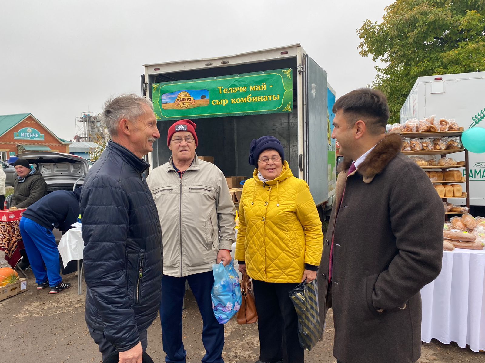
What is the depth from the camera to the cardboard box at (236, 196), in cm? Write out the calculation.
Opposite edges: (235, 188), (235, 202)
True size across the view ≈ 22.6 cm
Size in pixels = 202 - 188 = 14 px
Focal length ≈ 310 px
Depth = focal length · true size / size in pixels = 310 · 22.6 / 14 = 500.4 cm
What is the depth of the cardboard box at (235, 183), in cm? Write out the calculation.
Opposite edges: (225, 179), (247, 178)
True size across the view ≈ 41.0 cm
Size in pixels = √((247 - 225)² + (179 - 178)²) = 22 px
Depth = focal length · true size / size in pixels = 310 · 41.0 / 22 = 577.7 cm
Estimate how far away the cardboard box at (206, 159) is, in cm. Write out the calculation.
Opposite edges: (197, 156), (213, 161)
True size across the view ≈ 32.3 cm
Size in pixels = √((213 - 197)² + (161 - 156)²) = 17 px
Depth = focal length · true size / size in pixels = 310 · 32.3 / 17 = 589.0 cm
